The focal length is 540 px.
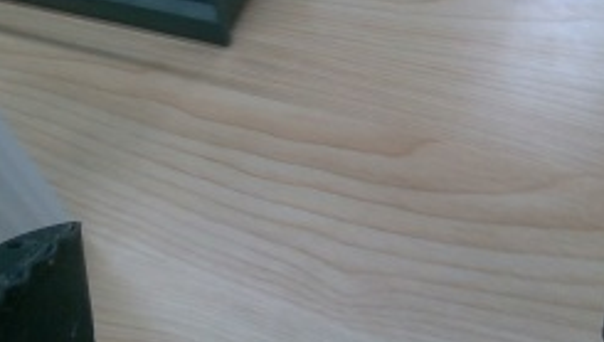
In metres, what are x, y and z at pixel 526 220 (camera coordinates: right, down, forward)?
(0.079, 0.017, 0.188)

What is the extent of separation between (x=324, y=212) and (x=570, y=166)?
94mm

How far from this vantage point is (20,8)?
29.9cm

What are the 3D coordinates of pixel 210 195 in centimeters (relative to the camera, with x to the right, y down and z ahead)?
(-3.5, 1.0, 20.7)

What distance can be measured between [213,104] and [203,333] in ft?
0.347

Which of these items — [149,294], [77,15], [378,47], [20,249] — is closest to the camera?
[20,249]

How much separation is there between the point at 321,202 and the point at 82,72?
0.141 metres

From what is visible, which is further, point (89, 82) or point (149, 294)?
point (89, 82)

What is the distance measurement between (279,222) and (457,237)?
0.063 m

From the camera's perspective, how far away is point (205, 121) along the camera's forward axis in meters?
0.231

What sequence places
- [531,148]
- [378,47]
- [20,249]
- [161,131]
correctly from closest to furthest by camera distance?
[20,249] → [531,148] → [161,131] → [378,47]

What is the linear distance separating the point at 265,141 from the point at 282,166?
0.050 ft

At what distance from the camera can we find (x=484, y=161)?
0.674 feet

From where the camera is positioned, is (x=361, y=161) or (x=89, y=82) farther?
(x=89, y=82)

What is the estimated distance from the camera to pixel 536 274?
0.574 ft

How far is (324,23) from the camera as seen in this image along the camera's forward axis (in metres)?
0.266

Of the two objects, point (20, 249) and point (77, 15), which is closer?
point (20, 249)

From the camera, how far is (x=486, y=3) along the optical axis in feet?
0.867

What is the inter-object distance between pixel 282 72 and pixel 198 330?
0.125 m

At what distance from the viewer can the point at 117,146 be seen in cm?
22.7

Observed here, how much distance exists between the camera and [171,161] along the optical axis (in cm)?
21.9

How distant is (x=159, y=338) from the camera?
0.172 meters

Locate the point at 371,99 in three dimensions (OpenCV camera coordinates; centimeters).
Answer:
(2.9, -3.0, 23.1)
